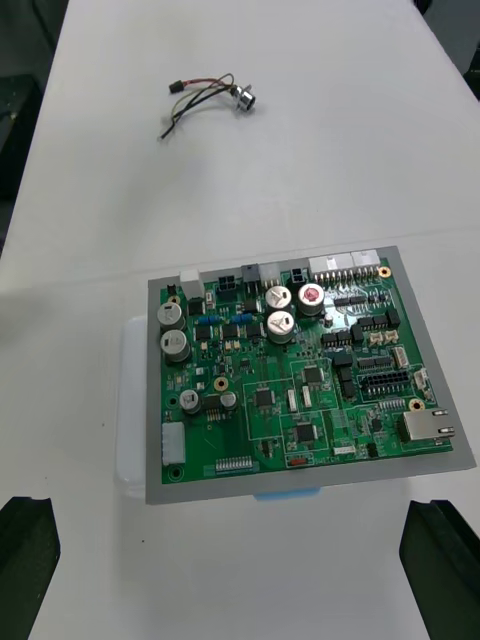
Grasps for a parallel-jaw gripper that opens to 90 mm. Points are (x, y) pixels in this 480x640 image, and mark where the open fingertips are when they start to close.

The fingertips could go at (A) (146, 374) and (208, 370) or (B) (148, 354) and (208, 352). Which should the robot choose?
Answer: B

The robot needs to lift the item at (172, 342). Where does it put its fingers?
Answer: [[145, 356], [212, 348]]

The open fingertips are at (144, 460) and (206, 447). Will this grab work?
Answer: Yes

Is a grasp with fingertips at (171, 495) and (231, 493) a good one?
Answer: No

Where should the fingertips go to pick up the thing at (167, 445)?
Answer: [[147, 446], [203, 444]]

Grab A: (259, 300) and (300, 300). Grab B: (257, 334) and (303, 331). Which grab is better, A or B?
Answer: B

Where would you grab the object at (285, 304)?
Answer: [[266, 278], [289, 365]]

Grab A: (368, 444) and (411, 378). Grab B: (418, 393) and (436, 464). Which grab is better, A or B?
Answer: B

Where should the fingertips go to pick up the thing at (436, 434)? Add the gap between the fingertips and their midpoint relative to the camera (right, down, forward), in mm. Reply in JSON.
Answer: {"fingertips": [[412, 395], [433, 462]], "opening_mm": 39, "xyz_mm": [109, 62, 228]}

